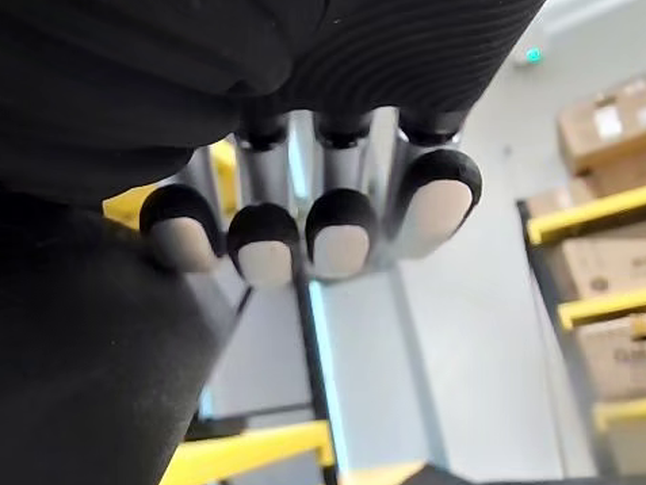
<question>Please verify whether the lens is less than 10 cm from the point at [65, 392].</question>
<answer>Yep</answer>
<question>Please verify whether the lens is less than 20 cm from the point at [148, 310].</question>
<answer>Yep</answer>
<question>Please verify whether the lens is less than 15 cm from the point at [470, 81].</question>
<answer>Yep</answer>
